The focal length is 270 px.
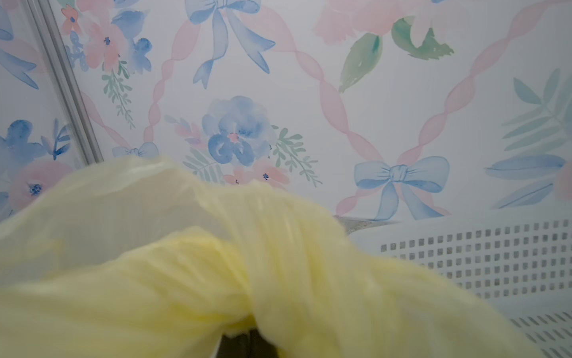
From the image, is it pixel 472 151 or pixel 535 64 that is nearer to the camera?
pixel 535 64

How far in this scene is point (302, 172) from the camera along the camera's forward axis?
1.755 feet

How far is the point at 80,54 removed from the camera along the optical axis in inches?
20.37

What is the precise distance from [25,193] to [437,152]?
2.573 ft

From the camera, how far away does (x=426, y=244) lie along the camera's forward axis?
1.075ft

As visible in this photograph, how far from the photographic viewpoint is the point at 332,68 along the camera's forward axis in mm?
451

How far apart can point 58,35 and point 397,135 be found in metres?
0.710

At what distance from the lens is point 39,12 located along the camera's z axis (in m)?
0.468

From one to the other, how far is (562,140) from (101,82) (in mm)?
816

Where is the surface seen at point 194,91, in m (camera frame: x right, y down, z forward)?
(-0.185, -0.164, 0.507)

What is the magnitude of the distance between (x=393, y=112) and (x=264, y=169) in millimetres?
251

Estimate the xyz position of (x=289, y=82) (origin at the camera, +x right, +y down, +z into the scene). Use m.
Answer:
(0.003, -0.161, 0.473)

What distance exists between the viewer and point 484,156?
457 millimetres

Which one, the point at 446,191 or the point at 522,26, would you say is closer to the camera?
the point at 522,26

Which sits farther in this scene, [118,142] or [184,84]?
[118,142]

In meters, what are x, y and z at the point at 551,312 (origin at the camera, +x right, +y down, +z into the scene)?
(0.294, 0.138, 0.350)

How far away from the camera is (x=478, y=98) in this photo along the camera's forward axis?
1.403ft

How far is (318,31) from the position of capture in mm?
432

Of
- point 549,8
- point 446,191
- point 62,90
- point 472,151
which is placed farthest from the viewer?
point 62,90

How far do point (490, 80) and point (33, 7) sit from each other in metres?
0.819

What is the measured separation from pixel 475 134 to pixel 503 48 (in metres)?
0.114

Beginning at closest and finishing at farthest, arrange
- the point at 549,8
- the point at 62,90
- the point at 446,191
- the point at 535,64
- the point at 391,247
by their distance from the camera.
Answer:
the point at 391,247
the point at 549,8
the point at 535,64
the point at 446,191
the point at 62,90

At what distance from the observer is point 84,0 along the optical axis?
0.467 m
